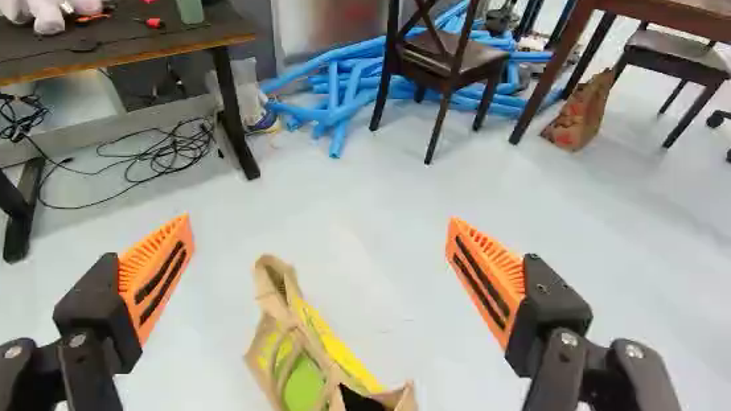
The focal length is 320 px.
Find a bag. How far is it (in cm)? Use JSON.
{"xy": [577, 123], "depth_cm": 155.6}
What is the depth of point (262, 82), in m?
1.815
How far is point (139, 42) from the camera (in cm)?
94.1
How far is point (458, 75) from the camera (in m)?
1.227
